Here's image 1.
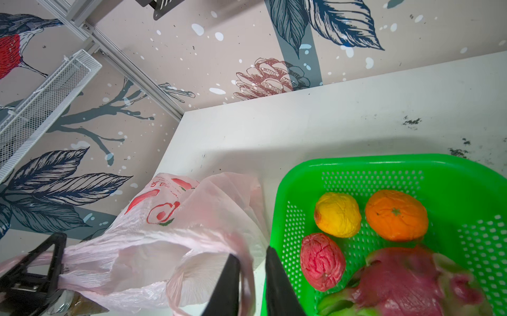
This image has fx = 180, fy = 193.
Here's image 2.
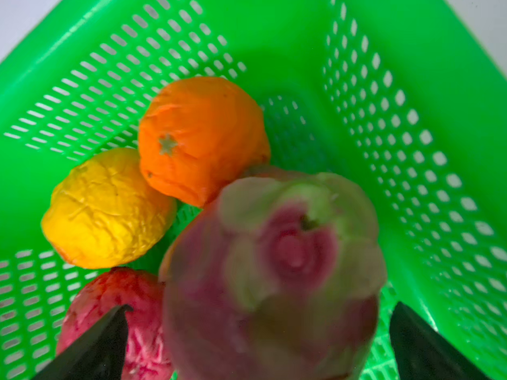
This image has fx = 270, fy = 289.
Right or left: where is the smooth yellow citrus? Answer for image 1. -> Right
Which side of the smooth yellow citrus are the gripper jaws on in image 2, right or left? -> Right
